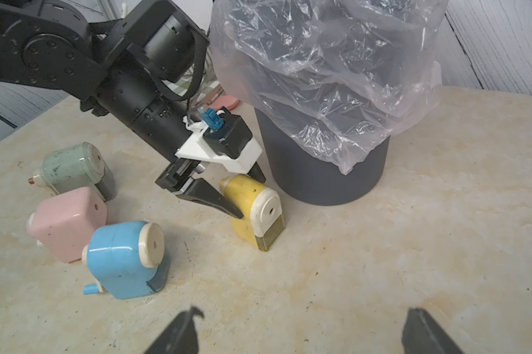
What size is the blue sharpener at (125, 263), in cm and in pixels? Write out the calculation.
Real size ~ 8.9 cm
Endpoints: (124, 222), (127, 298)
Apparent size = sqrt((127 - 124)**2 + (298 - 222)**2) = 76 px
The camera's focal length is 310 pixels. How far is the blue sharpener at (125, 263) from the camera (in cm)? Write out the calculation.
Depth = focal length * real size / apparent size = 310 * 8.9 / 76 = 36.3 cm
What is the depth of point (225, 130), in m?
0.28
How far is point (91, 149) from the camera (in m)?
0.46
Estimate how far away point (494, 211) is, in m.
0.42
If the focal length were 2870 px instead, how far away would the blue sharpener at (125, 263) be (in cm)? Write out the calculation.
Depth = focal length * real size / apparent size = 2870 * 8.9 / 76 = 336.1 cm
